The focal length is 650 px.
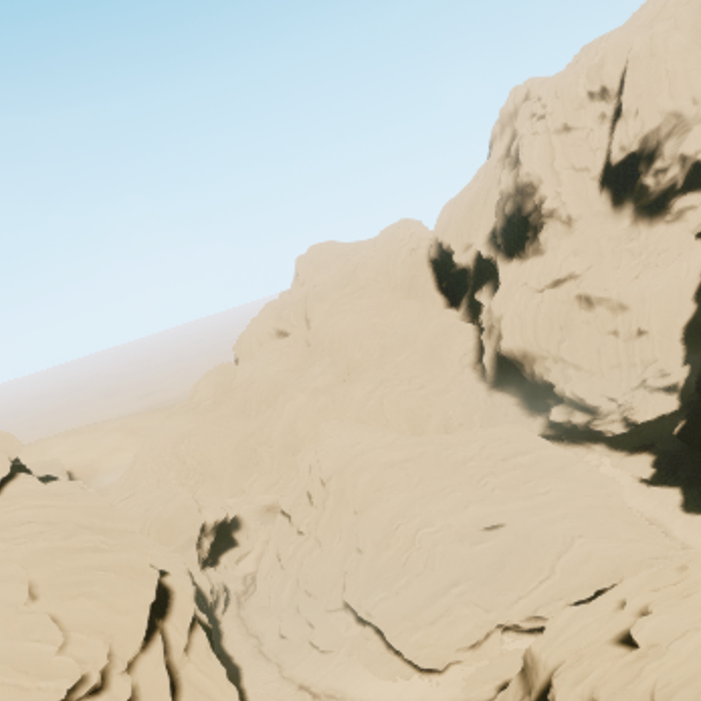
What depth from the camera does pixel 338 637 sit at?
47.1 metres

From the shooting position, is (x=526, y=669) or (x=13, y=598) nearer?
(x=13, y=598)

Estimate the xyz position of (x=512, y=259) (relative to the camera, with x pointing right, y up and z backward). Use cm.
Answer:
(1827, 1024, -7924)

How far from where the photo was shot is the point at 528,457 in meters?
56.0

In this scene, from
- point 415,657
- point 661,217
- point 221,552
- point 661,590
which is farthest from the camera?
point 661,217

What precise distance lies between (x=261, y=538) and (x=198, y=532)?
511 inches

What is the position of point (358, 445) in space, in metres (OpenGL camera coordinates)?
(0.41, -8.54, -56.83)

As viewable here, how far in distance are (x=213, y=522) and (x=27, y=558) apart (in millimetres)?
29426

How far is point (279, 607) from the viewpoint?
54402 millimetres

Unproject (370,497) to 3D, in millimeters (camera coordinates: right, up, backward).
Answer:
(1368, -12115, -52218)

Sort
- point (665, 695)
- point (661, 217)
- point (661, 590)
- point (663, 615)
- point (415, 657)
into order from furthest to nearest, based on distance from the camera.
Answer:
point (661, 217)
point (415, 657)
point (661, 590)
point (663, 615)
point (665, 695)

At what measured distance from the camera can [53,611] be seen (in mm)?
26791

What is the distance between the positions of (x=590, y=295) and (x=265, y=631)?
1764 inches

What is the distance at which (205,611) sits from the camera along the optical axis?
4760cm

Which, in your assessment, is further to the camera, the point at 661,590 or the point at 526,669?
the point at 526,669

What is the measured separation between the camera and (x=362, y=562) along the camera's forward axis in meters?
49.2

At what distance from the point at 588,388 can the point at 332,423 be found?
85.9 ft

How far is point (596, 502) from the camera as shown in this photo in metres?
52.1

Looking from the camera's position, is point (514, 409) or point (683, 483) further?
point (514, 409)

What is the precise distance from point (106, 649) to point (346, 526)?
2764cm

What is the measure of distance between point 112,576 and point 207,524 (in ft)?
92.9

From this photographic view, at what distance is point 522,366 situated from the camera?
2972 inches

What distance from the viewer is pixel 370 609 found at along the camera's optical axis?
1776 inches
